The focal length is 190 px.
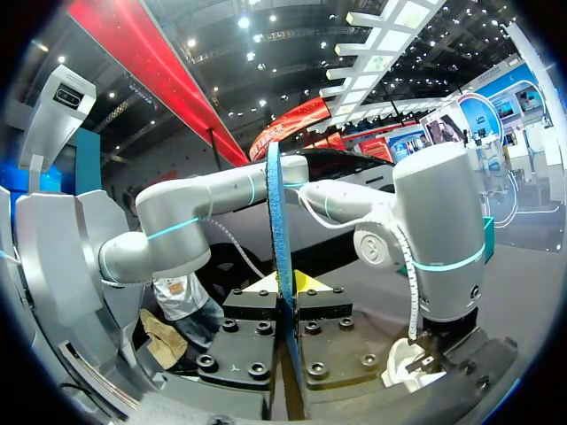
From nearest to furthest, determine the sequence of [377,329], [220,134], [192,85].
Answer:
[377,329], [192,85], [220,134]

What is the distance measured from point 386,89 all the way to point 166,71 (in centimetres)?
798.5

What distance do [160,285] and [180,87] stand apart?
4.839 m

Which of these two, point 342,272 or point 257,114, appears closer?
point 342,272

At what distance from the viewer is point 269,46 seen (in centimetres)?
388.0

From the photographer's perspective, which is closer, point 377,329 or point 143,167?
point 377,329

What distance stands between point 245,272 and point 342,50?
253.38 inches

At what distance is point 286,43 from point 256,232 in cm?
511.6

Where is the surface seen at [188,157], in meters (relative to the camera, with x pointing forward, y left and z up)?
(6.191, 3.707, 1.746)

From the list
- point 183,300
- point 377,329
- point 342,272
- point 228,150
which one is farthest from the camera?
point 228,150

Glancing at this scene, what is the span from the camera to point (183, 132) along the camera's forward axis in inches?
240.33

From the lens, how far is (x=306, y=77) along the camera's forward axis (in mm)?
5453

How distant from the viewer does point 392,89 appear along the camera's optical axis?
610.6 cm

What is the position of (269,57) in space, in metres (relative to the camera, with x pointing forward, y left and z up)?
(4.274, 0.523, 4.307)

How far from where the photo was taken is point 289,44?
395.0cm

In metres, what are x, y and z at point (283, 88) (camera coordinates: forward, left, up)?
(5.757, 0.130, 4.090)

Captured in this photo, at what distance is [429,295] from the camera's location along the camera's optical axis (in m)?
0.161

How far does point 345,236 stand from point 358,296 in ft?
7.092

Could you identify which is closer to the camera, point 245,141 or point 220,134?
point 220,134

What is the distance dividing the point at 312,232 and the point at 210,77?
5.177 m

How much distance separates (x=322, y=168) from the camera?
2730mm

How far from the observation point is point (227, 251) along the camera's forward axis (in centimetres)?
264.3

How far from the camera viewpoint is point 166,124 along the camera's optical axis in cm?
521.1
